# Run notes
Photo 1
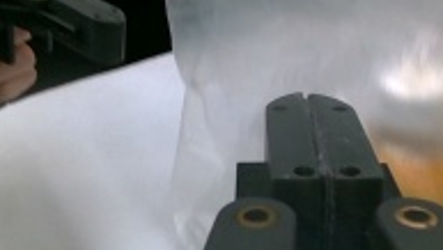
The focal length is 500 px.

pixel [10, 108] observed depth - 552 mm
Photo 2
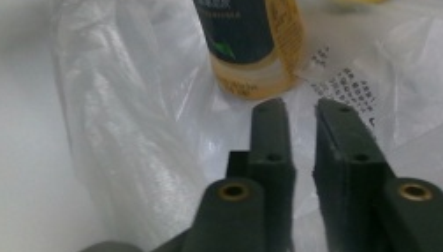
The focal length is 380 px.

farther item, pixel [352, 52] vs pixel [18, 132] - pixel [18, 132]
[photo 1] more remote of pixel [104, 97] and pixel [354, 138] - pixel [104, 97]
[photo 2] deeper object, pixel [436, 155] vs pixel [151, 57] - pixel [151, 57]
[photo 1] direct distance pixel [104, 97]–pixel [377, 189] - 491 mm
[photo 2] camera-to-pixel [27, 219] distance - 221 mm
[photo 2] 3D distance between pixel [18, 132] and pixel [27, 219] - 70 mm
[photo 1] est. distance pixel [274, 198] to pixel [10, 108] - 526 mm
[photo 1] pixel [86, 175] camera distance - 439 mm
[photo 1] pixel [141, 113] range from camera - 509 mm
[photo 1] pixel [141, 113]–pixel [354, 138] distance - 429 mm
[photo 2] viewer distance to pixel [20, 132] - 265 mm
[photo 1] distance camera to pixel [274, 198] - 82 mm
